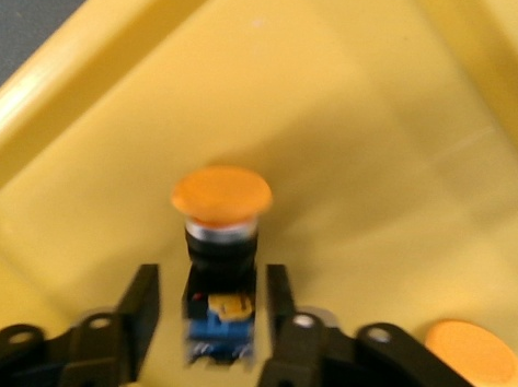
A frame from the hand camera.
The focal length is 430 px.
Would the orange-yellow-capped button seen at [219, 197] go between two walls 2.8 inches apart? (Y/N)
Answer:
Y
How far away does the yellow tray seen at [350, 39] sit from the point where this was shot? Round it. Tell me briefly.
Answer:
Its depth is about 6 inches.
What's the depth of the orange-yellow-capped button seen at [219, 197] in this frame? Round it. Tell me briefly.
Answer:
That's 6 inches.
